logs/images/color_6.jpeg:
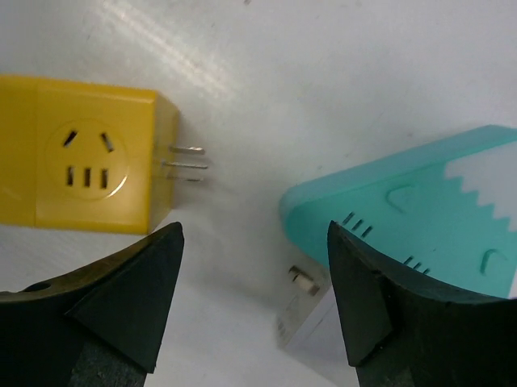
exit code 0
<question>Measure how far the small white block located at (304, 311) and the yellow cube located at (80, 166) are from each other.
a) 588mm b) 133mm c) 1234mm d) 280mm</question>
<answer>b</answer>
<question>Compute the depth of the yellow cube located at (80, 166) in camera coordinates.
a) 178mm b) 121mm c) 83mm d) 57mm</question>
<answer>b</answer>
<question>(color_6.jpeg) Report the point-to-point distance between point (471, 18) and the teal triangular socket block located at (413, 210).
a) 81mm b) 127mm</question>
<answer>b</answer>
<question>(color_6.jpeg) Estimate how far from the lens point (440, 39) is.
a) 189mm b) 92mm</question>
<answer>a</answer>
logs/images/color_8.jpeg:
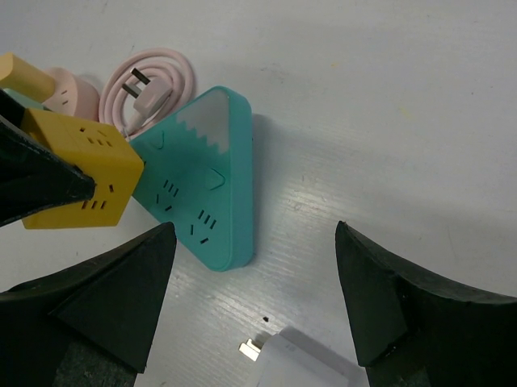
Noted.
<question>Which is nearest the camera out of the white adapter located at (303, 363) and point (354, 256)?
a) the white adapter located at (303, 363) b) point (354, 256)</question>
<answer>b</answer>
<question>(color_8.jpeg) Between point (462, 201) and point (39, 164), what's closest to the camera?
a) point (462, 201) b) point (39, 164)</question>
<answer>b</answer>
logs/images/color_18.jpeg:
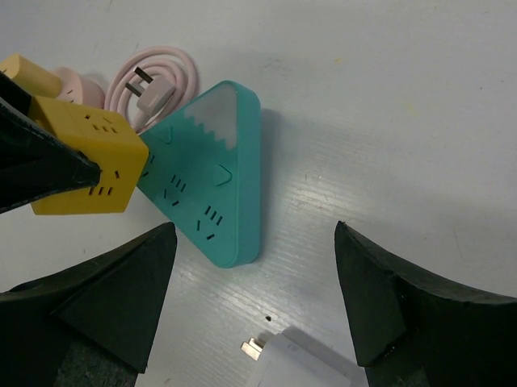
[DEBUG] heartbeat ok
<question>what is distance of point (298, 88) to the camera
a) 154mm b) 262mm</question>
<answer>b</answer>
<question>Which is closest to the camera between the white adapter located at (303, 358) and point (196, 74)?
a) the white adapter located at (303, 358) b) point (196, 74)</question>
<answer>a</answer>
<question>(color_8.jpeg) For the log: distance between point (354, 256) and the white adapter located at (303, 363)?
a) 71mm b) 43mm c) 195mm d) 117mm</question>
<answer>d</answer>
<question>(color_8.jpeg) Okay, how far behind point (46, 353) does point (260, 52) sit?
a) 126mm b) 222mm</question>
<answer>b</answer>
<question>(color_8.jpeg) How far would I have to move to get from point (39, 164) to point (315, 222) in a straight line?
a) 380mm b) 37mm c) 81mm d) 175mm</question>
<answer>d</answer>
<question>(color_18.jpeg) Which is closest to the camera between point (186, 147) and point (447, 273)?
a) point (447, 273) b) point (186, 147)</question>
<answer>a</answer>
